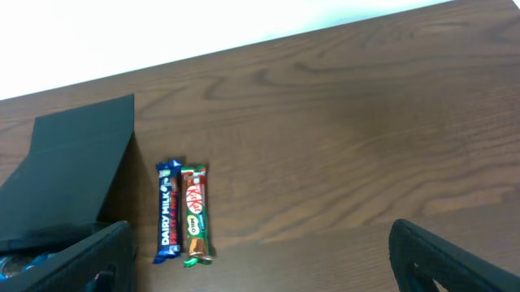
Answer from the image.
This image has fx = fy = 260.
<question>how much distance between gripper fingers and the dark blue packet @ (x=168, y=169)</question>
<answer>The dark blue packet @ (x=168, y=169) is located 0.339 m from the end effector's fingertips.</answer>
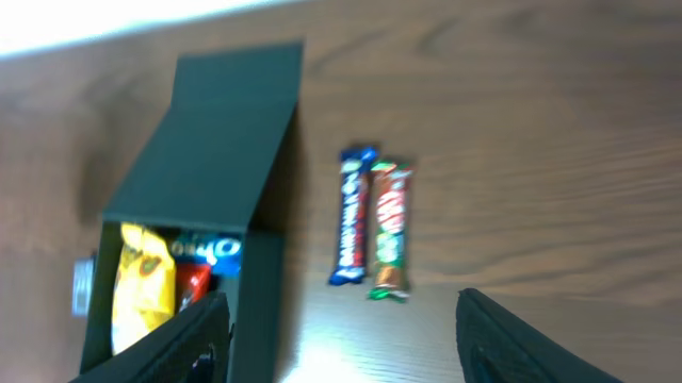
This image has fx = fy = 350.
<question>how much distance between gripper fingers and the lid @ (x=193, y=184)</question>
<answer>The lid @ (x=193, y=184) is located 0.335 m from the end effector's fingertips.</answer>
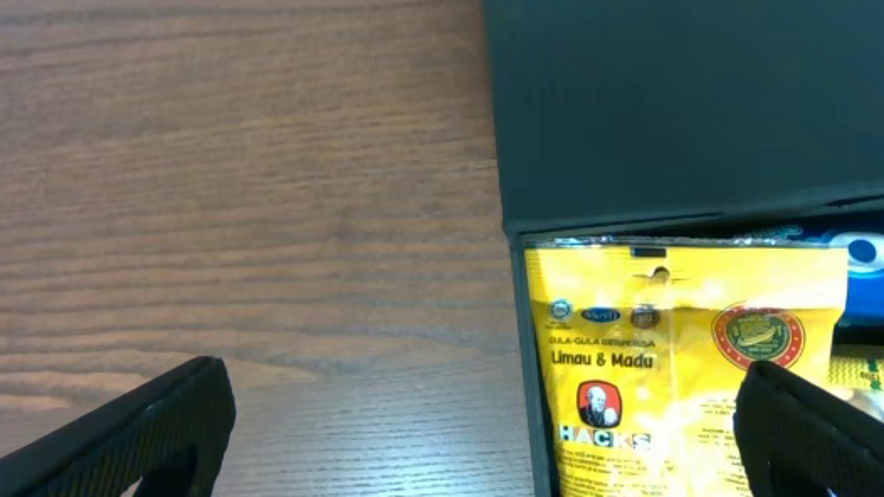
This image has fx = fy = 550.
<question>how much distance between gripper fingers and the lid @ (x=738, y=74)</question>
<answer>The lid @ (x=738, y=74) is located 0.194 m from the end effector's fingertips.</answer>
